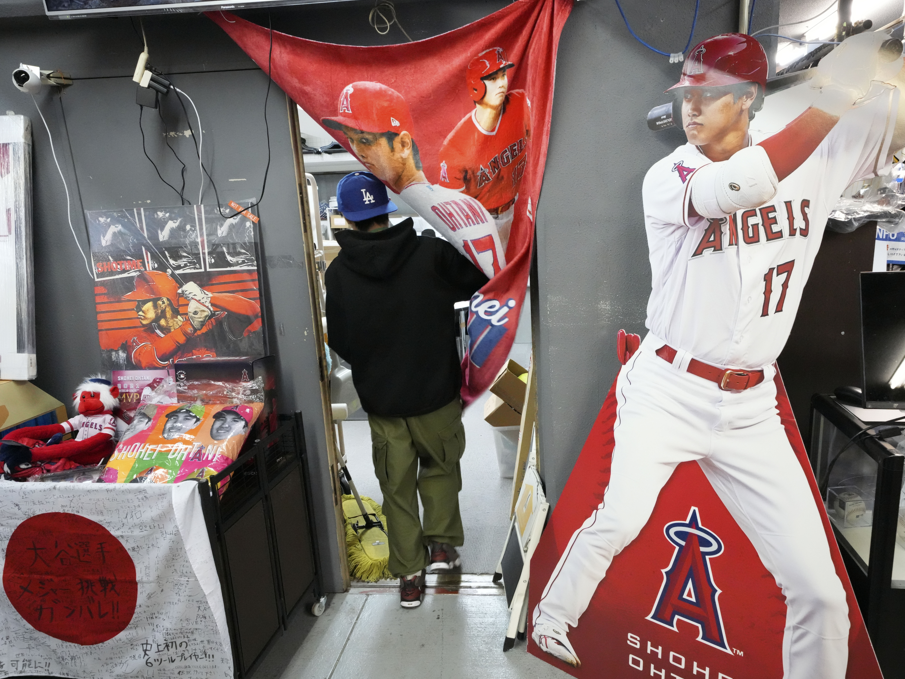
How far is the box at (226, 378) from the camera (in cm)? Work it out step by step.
Edge pixels: (177, 396), (276, 396)
Real size ≈ 35.7 cm
Size in the image = 276 - 177 = 99 px
Focal length ≈ 590 px
Depth = focal length · real size / size in the image = 590 · 35.7 / 99 = 212.8 cm
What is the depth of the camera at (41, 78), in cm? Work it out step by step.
Edge pixels: (13, 72), (71, 84)
Real size ≈ 20.1 cm
Size in the image = √((71 - 13)² + (84 - 72)²) = 59 px
Depth = focal length · real size / size in the image = 590 · 20.1 / 59 = 201.0 cm
